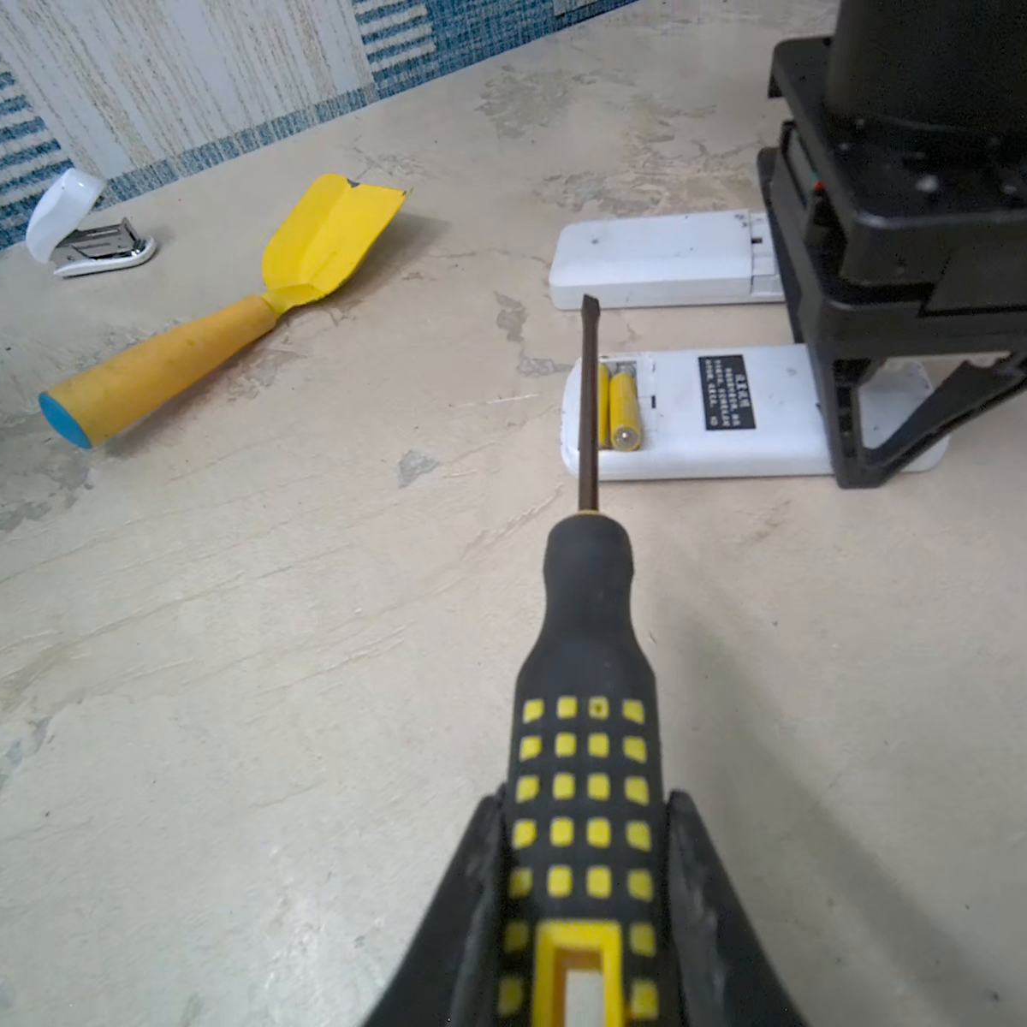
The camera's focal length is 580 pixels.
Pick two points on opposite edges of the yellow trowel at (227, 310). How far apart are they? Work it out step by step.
True size ≈ 19.9 cm
Opposite edges: (64, 437), (385, 188)
Size in pixels = √((385 - 64)² + (437 - 188)²) = 406 px
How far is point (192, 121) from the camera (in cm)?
48.6
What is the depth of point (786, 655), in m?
0.171
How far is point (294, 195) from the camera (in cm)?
39.4
